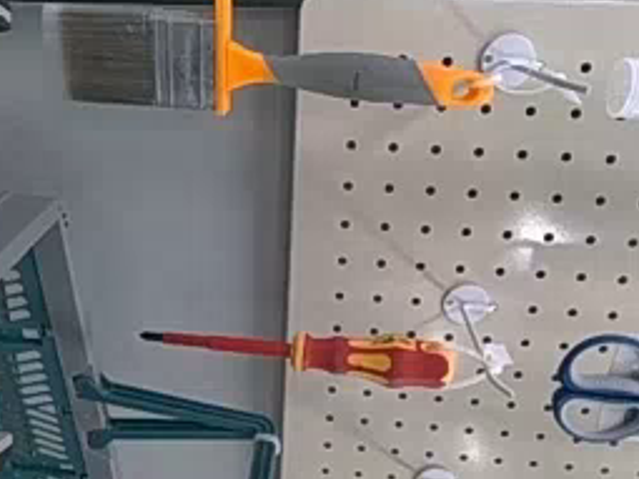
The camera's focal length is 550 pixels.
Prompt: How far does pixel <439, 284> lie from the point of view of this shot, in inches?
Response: 16.4

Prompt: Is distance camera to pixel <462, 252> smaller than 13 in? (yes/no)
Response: No

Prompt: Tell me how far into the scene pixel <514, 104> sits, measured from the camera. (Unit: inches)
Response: 14.4

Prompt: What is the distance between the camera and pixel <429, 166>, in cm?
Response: 38.4

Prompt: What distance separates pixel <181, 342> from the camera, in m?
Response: 0.343

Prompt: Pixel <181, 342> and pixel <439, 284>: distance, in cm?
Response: 19.4

